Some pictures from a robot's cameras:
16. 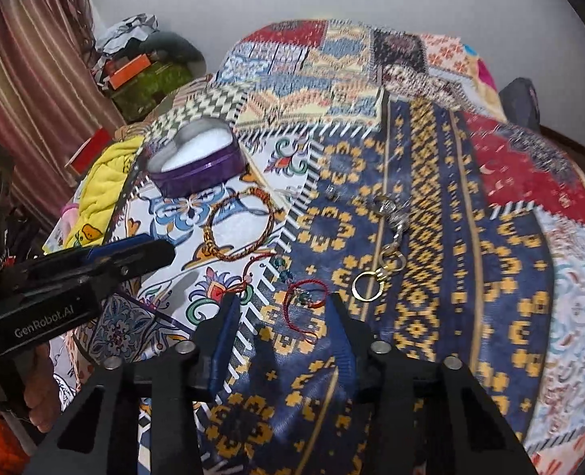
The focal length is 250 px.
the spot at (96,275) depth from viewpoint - 0.091 meters
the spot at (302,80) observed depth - 0.281 meters
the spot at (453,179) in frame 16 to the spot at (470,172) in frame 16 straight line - 0.018 meters
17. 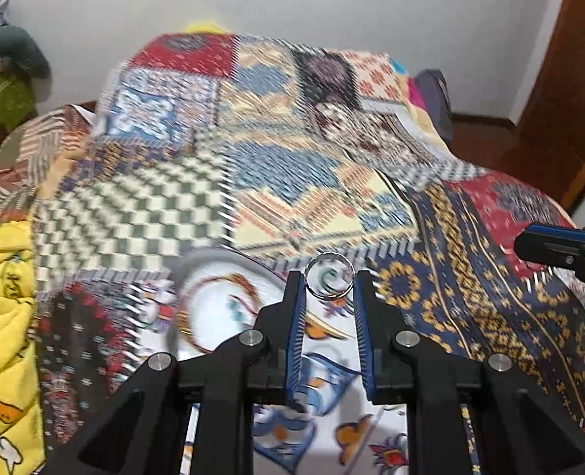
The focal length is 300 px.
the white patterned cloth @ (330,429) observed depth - 0.172 meters
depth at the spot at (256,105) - 0.548 meters
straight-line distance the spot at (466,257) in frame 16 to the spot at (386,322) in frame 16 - 0.061 meters
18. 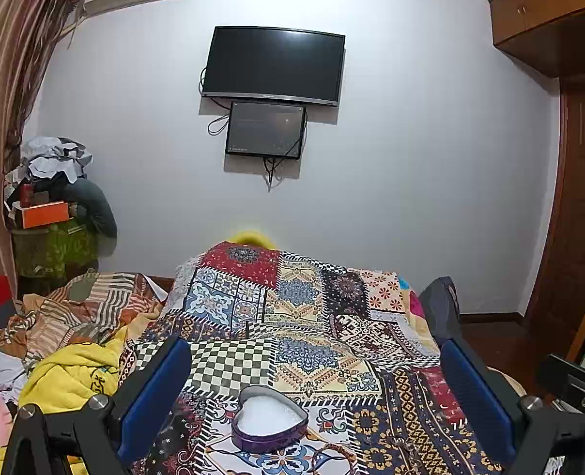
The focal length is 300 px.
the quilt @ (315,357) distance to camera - 0.480 meters
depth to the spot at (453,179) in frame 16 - 0.174 meters
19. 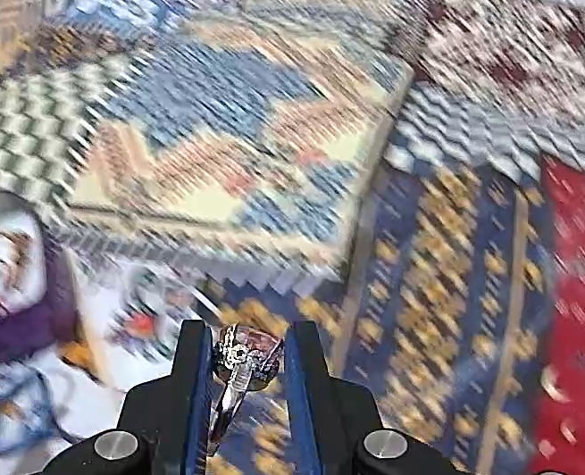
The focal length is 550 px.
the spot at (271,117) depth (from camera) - 0.301 meters
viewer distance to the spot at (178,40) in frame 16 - 1.110 meters
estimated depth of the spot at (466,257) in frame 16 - 0.119 meters
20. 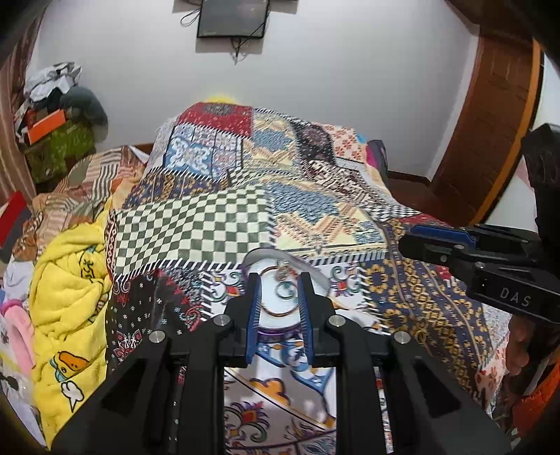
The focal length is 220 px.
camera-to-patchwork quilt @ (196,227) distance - 0.264 meters
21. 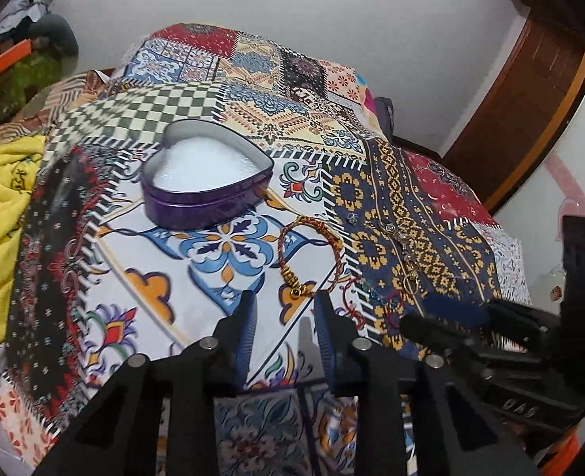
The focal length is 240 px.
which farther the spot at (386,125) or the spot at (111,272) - the spot at (386,125)
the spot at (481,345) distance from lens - 0.099 meters
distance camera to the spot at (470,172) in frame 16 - 0.166 meters
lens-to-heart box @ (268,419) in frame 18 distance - 0.335 meters
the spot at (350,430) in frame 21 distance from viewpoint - 0.105 meters
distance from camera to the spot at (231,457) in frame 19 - 0.217 meters
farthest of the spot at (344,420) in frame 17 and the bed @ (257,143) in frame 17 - the bed @ (257,143) in frame 17
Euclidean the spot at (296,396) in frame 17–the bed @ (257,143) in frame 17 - 0.286 meters
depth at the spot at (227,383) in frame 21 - 0.063 meters
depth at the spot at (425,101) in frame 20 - 1.316 meters
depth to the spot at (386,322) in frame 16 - 0.127 meters
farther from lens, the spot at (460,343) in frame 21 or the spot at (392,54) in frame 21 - the spot at (392,54) in frame 21
